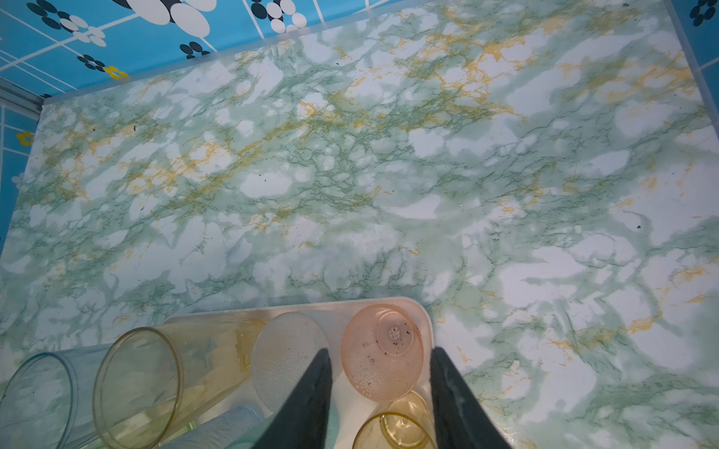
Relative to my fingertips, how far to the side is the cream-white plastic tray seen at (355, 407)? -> left: 25 mm
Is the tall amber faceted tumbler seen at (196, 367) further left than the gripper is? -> yes
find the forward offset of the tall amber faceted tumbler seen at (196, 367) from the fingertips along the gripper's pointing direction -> 70 mm
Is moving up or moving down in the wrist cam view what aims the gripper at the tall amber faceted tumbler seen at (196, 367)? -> down
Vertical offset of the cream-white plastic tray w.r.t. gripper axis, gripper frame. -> down: 222 mm
